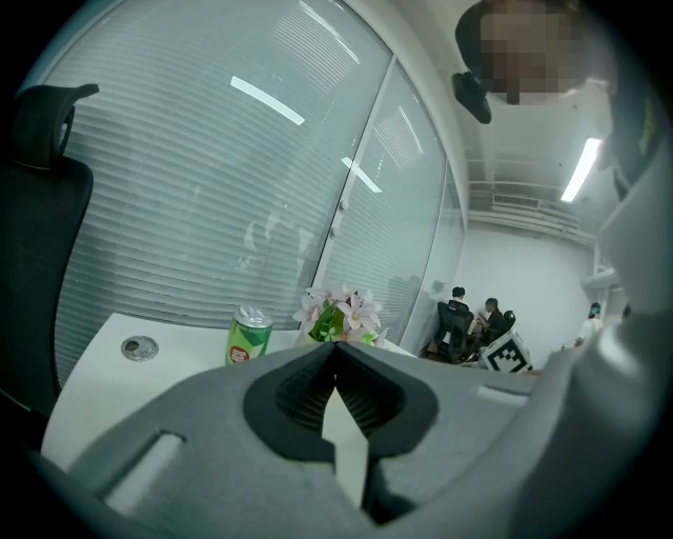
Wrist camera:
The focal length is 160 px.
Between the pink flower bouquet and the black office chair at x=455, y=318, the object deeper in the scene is the black office chair.
